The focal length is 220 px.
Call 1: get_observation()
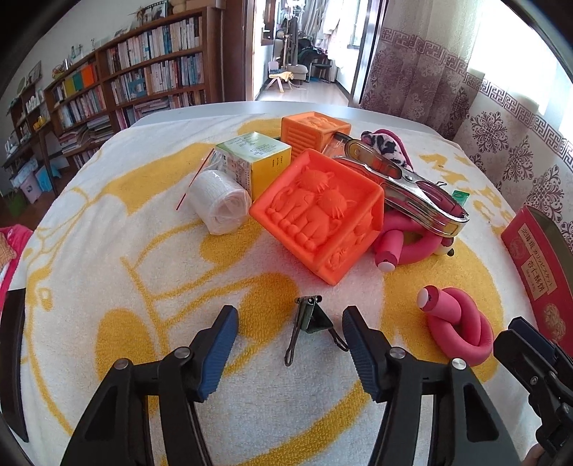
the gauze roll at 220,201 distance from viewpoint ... 13.6 centimeters
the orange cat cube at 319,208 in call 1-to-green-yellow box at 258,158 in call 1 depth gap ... 4.5 centimeters
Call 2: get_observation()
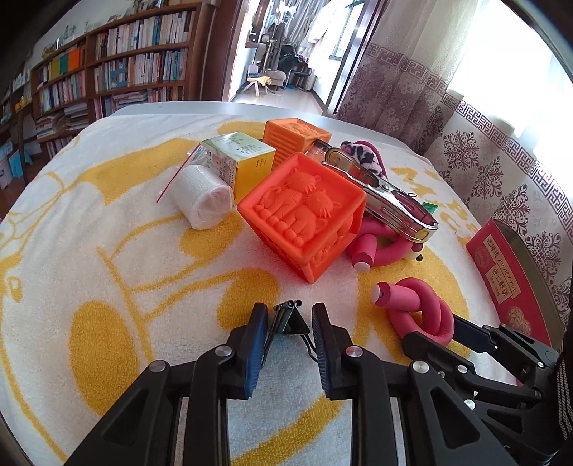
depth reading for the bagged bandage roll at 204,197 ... 13.4 centimeters
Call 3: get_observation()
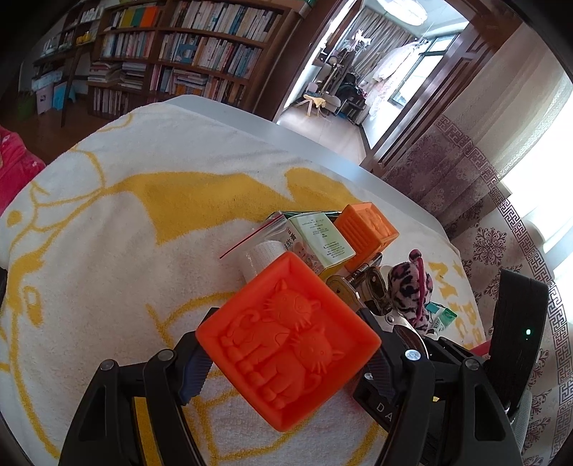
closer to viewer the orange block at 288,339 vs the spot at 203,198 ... The orange block at 288,339
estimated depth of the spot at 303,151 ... 38.4 centimeters
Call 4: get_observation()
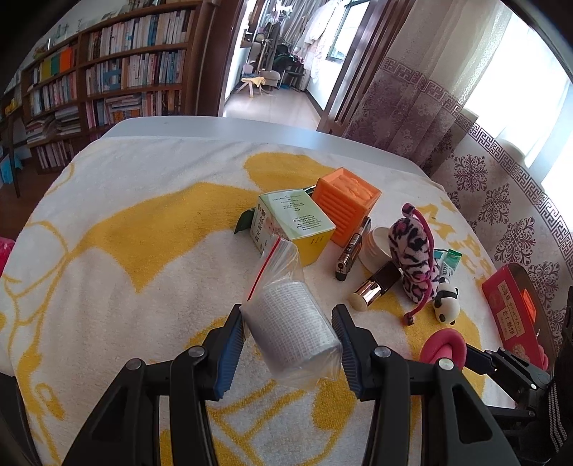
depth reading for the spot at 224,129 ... 33.7 centimeters
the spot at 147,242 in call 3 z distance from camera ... 14.8 centimeters
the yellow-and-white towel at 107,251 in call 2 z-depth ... 12.0 centimeters
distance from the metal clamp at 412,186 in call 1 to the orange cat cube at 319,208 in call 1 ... 7.5 centimeters
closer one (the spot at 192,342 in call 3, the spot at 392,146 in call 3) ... The spot at 192,342 in call 3
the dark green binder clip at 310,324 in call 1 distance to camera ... 11.5 centimeters
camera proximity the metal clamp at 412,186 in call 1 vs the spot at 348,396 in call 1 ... The spot at 348,396 in call 1
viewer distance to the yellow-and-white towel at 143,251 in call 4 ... 15.2 centimeters
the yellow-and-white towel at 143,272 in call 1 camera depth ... 13.3 centimeters
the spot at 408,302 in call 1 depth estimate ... 13.5 centimeters
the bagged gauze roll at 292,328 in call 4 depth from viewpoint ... 8.7 centimeters
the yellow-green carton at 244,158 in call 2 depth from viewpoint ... 15.1 centimeters
